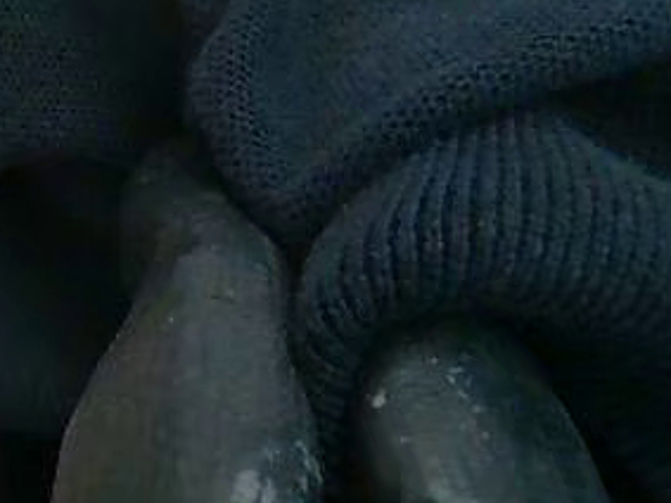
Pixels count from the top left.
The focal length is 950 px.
**Guess how far the dark knit garment at column 591, row 124 is from the lens. [cm] Round it.**
8

**Let me check the distance from the dark knit garment at column 591, row 124 to the surface at column 406, row 338. [cm] Round it.**
3

**How far off is the surface at column 119, row 155 from the surface at column 584, row 300, in cm? Round it.**
5

**What's the z-distance of the surface at column 413, row 27 from the camera, in cm? Round it.**
8

